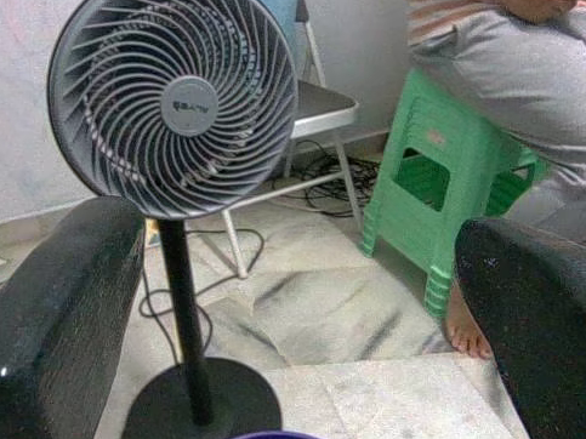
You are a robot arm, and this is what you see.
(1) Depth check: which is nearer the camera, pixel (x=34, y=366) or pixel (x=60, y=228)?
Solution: pixel (x=34, y=366)
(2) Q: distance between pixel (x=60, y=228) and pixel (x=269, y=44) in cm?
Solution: 46.7 cm
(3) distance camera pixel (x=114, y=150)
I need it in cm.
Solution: 48.4 cm
